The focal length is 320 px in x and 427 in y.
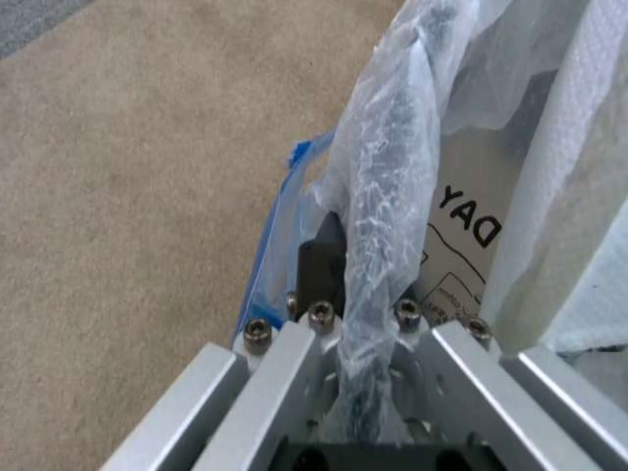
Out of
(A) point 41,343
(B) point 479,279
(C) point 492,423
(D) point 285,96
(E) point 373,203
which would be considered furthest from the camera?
(D) point 285,96

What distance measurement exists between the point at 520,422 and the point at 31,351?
16.41 inches

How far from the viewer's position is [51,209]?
386 millimetres

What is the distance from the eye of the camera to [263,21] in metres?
0.622

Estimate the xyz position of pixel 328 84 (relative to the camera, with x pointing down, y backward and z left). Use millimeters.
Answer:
(-204, -564, -24)

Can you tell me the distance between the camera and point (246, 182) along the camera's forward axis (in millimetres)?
449

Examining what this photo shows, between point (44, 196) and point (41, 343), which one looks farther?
point (44, 196)

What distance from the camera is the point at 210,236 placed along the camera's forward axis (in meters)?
0.405

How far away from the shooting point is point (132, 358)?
331 millimetres

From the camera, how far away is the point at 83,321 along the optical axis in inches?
13.30

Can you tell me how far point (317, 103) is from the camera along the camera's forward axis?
53.8cm

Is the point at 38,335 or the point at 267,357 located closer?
the point at 267,357

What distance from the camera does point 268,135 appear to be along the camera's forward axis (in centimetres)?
49.3

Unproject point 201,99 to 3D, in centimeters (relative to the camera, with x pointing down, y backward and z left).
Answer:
(-16.5, -50.7, 18.1)

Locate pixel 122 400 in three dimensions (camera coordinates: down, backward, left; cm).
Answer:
(12.1, -31.4, 19.1)

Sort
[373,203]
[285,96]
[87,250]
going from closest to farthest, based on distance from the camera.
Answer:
1. [373,203]
2. [87,250]
3. [285,96]

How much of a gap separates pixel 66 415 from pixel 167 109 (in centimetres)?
33.2

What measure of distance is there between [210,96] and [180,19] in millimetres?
174

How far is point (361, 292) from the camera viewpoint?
0.325 feet

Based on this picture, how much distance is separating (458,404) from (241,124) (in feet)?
1.547

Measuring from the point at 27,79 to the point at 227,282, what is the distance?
0.405m

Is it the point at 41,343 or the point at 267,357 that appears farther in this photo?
the point at 41,343

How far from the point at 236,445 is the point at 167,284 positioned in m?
0.347
